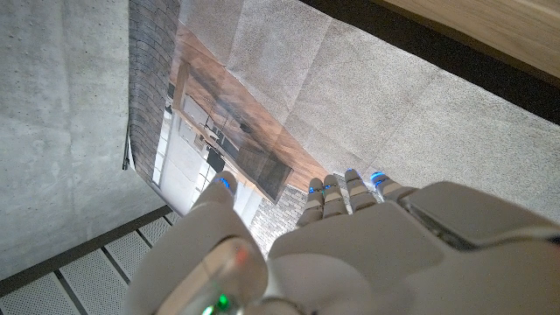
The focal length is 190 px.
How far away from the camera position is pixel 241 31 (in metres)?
0.504

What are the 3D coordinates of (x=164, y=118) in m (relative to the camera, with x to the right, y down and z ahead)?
(-0.440, -0.170, 0.735)

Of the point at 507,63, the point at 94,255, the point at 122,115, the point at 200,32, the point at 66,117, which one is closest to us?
the point at 507,63

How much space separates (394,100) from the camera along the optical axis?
377mm

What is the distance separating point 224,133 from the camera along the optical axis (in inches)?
23.90

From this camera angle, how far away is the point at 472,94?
1.056 feet

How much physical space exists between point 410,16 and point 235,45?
399 millimetres

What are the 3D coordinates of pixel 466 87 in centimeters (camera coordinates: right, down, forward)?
(31.0, -12.3, 32.3)

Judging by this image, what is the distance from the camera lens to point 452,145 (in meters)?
0.347

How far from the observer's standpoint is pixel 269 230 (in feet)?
1.980

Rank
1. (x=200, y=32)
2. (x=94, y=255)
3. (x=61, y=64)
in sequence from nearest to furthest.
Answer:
(x=200, y=32), (x=61, y=64), (x=94, y=255)

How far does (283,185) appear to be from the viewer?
1.779 feet

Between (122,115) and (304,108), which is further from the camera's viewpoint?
(122,115)

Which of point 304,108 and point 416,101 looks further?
point 304,108

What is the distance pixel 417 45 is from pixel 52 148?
1.293 metres

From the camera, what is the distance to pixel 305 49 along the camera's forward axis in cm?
43.7

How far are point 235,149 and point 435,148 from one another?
0.488 metres

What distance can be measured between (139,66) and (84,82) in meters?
0.262

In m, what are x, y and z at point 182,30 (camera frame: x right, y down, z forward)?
(-0.306, -0.391, 0.602)

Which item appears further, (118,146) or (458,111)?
(118,146)

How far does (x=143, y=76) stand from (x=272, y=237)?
739 mm

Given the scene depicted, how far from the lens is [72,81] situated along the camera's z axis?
0.739m

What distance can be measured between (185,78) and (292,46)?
1.275ft
